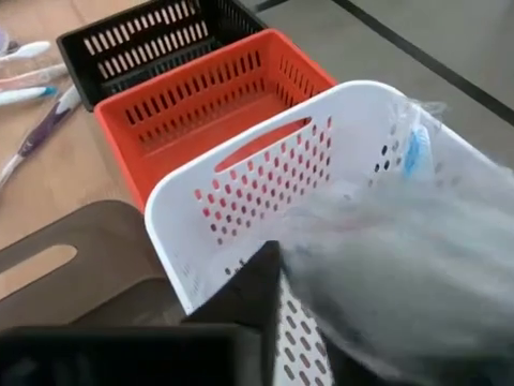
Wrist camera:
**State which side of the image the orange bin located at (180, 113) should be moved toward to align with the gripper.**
Right

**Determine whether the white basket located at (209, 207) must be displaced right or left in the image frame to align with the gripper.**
Right

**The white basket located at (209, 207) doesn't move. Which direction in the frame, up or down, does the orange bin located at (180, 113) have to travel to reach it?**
Down

